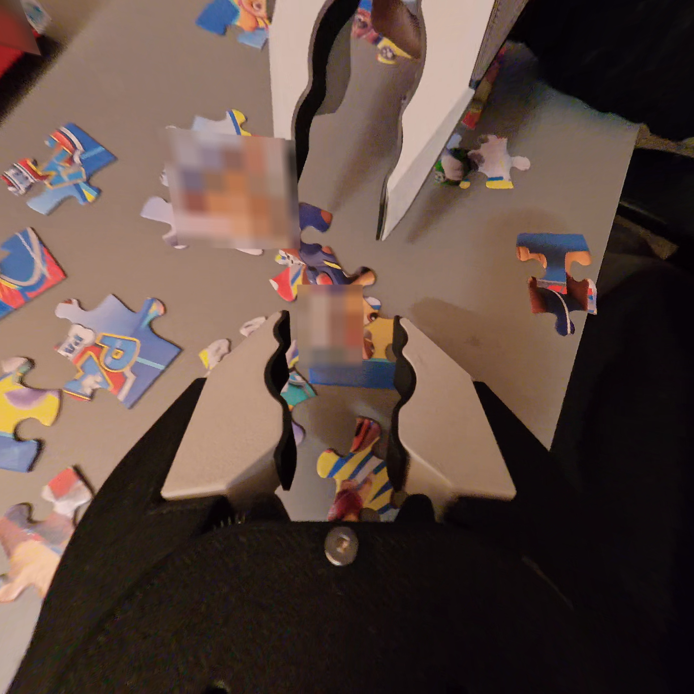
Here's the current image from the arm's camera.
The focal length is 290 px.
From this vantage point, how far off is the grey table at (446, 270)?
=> about 191 mm
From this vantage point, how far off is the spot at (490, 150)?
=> about 214 mm
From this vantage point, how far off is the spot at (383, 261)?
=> about 191 mm
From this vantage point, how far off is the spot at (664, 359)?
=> about 190 mm
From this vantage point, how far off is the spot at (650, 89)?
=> about 198 mm
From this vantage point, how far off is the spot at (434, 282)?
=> about 189 mm
